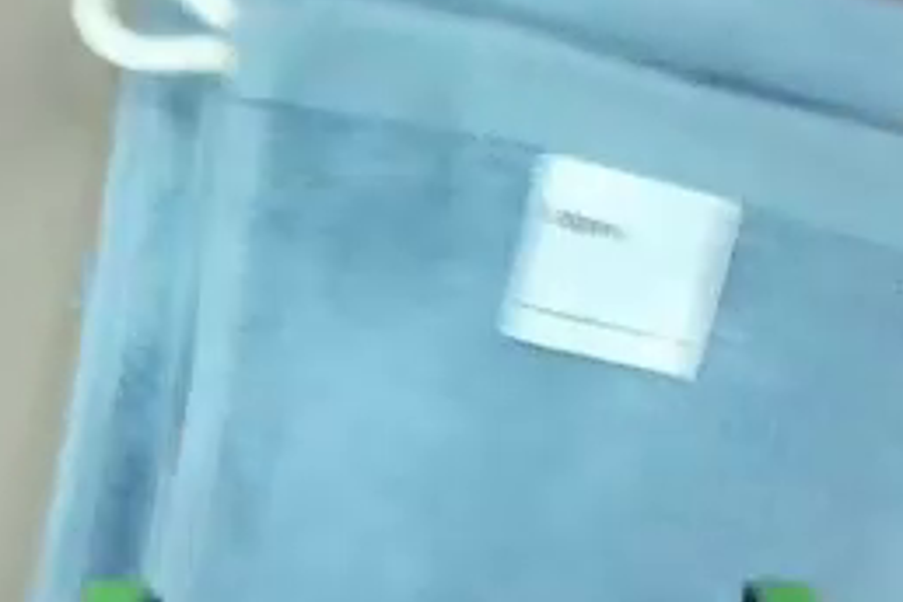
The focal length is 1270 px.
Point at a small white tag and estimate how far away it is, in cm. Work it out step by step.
Pixel: (621, 253)
Edges: (524, 244), (718, 293)
Size in the image = sqrt((718 - 524)^2 + (293 - 244)^2) = 200 px
True size: about 3.3 cm
Distance from the camera = focal length * true size / size in the image = 1270 * 3.3 / 200 = 21.0 cm
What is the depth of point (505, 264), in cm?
21.2
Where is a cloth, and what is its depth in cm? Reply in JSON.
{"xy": [453, 551], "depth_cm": 22.1}
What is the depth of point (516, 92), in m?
0.21
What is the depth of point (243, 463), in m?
0.22
